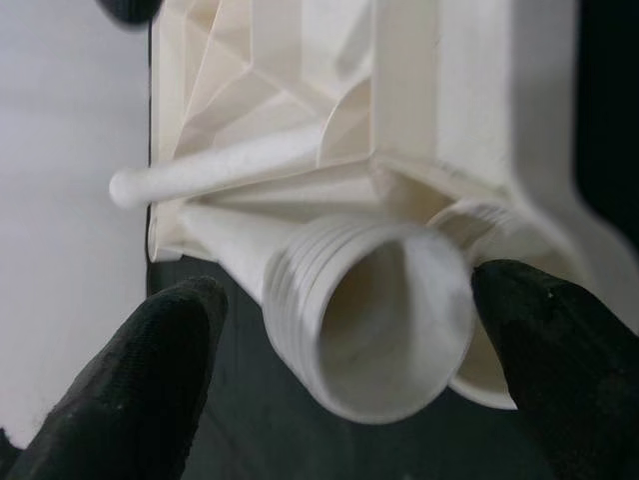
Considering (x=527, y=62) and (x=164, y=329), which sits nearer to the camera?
(x=164, y=329)

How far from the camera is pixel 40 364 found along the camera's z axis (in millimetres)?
672

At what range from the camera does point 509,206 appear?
4.02 inches

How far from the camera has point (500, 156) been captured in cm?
11.1

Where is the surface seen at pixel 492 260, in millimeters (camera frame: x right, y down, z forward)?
(42, 4, 101)

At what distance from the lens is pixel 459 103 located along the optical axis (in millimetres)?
128

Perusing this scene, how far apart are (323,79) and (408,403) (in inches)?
7.65

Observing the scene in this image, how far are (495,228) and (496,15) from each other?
6.1 cm

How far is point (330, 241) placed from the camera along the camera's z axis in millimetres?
111

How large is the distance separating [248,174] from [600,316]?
195 millimetres

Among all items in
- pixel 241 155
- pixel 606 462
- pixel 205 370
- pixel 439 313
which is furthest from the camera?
pixel 241 155

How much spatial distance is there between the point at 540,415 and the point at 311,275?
0.059 meters

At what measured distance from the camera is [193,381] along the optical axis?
0.076m

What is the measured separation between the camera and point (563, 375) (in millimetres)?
67

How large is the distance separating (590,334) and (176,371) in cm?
6.9

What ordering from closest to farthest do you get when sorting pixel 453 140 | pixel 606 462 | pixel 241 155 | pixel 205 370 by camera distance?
pixel 606 462
pixel 205 370
pixel 453 140
pixel 241 155

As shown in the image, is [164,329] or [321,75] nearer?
[164,329]

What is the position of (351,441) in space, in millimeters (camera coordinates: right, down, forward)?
(15, 114, 234)

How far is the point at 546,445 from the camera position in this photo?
0.071 metres

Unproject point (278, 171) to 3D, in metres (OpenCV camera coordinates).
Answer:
(-0.025, -0.038, 0.215)

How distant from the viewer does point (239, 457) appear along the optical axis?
0.421 meters

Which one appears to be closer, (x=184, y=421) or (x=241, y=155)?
(x=184, y=421)
